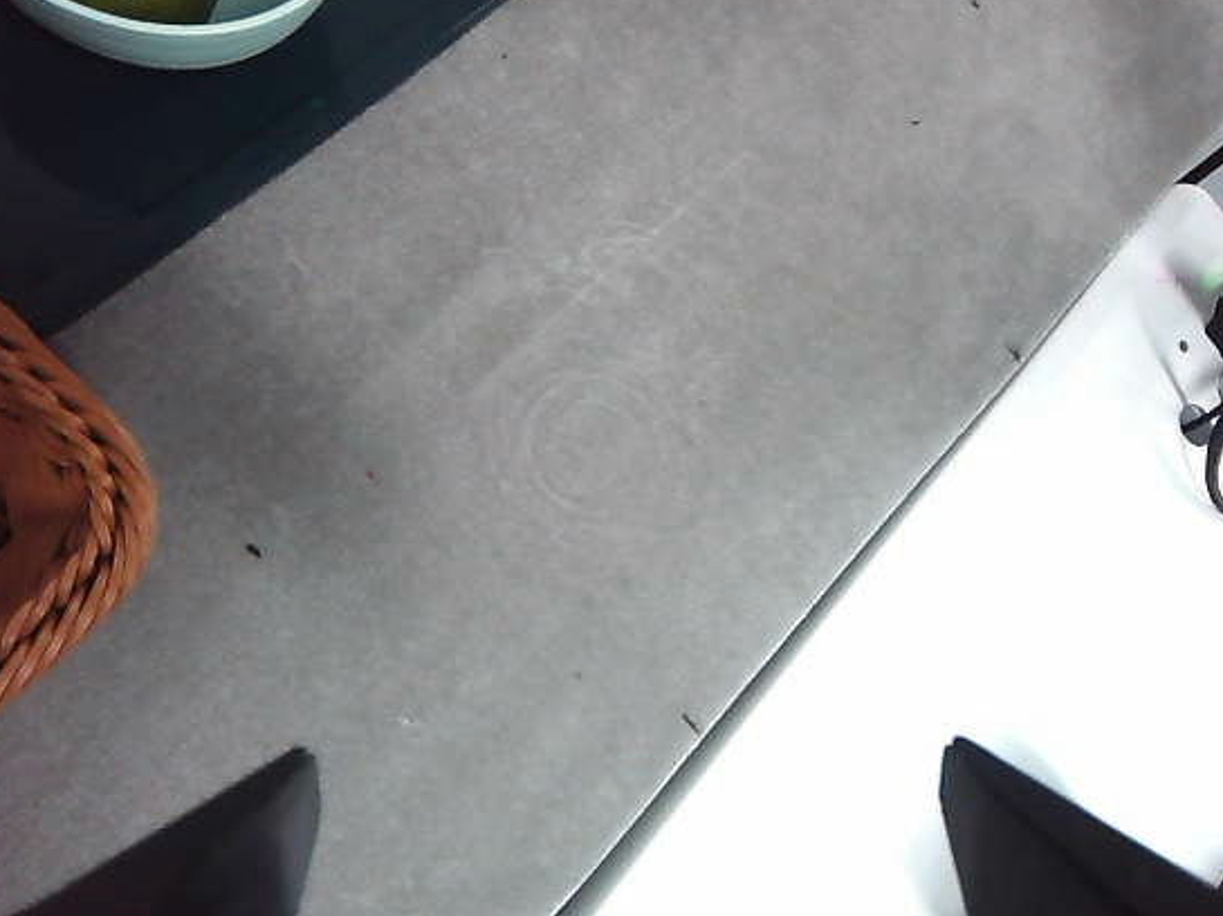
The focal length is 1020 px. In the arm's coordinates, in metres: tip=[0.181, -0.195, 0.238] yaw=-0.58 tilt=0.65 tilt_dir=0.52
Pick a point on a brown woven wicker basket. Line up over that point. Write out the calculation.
Brown woven wicker basket: at (25, 486)
Where the gripper would land: (413, 760)
Offset right in the picture ≈ -0.108 m
Offset up in the picture ≈ 0.072 m
Picture right, in the arm's axes = (cos(yaw), sin(yaw)) = (cos(-0.58), sin(-0.58)) = (0.836, -0.548)
Picture up, in the arm's axes = (-sin(yaw), cos(yaw)) = (0.548, 0.836)
Move = offset right × picture right + offset up × picture up = -0.108 × (0.836, -0.548) + 0.072 × (0.548, 0.836) = (-0.051, 0.119) m
Goal = tip + move = (0.181, -0.195) + (-0.051, 0.119) = (0.130, -0.076) m
Length of the move = √((-0.051)² + 0.119²) = 0.129 m
Lined up to begin with (within 0.02 m)? 0.129 ≥ 0.02, so no
